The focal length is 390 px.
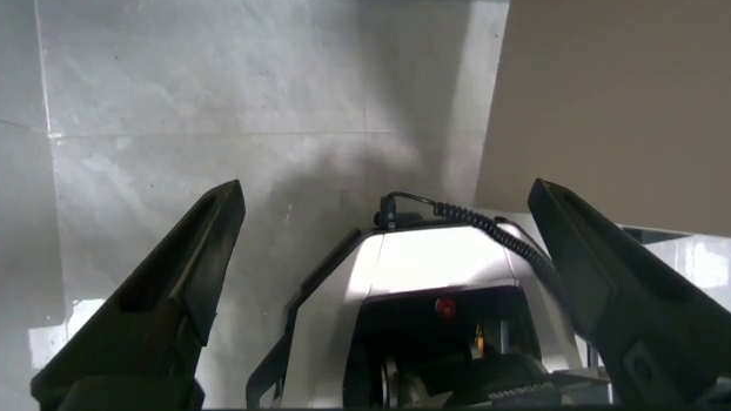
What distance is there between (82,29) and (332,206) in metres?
0.518

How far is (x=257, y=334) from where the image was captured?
75.1cm

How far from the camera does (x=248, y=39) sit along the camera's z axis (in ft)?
2.292

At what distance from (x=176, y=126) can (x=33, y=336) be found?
0.403 meters

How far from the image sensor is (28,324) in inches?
22.46

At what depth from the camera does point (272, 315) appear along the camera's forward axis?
0.751 metres

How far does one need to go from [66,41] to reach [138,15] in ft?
0.401

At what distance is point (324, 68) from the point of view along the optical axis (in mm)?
735

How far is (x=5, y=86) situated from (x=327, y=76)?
49.2 cm

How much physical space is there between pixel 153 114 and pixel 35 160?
0.626 ft

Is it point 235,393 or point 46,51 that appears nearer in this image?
point 46,51

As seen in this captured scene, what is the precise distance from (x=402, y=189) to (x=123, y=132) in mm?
520

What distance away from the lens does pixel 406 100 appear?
0.777 m

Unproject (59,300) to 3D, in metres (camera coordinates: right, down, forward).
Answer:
(-0.534, 0.165, 0.652)

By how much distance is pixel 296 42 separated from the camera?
2.360 feet

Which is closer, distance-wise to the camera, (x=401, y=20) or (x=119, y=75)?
(x=119, y=75)

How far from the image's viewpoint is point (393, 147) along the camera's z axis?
776 millimetres

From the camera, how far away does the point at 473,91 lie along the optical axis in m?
0.815

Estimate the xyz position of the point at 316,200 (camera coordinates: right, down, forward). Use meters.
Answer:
(-0.096, -0.011, 0.749)

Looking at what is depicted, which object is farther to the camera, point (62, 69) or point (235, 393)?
point (235, 393)

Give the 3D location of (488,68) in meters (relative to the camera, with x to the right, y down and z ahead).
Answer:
(0.260, -0.291, 0.822)
